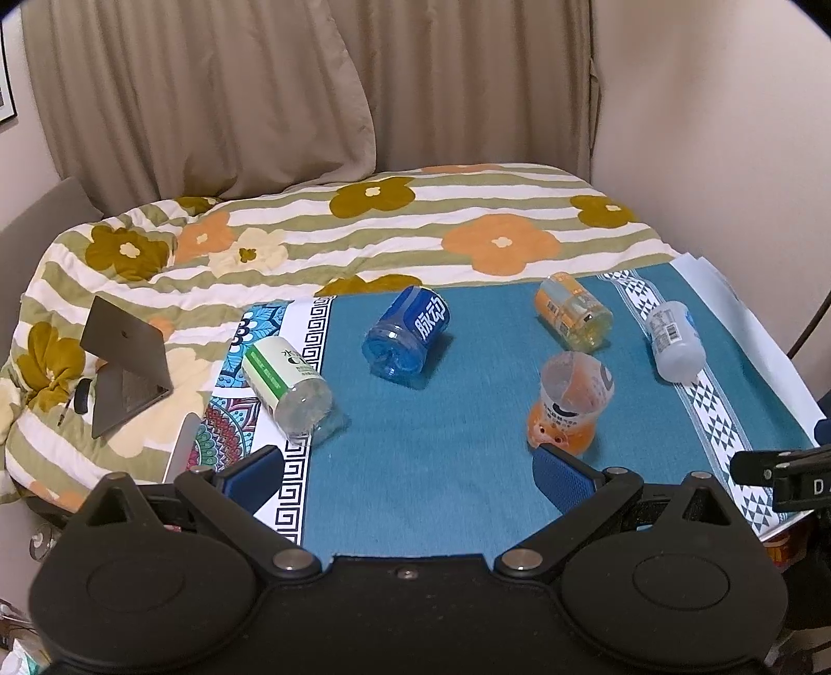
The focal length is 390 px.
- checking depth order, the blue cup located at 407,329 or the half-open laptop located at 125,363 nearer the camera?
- The closer one is the blue cup.
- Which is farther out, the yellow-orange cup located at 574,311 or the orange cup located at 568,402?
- Farther: the yellow-orange cup
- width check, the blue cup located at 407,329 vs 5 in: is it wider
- no
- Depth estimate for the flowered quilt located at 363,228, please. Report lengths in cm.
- It's 99.4 cm away.
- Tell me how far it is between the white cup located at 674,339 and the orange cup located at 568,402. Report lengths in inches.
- That's roughly 7.1 in.
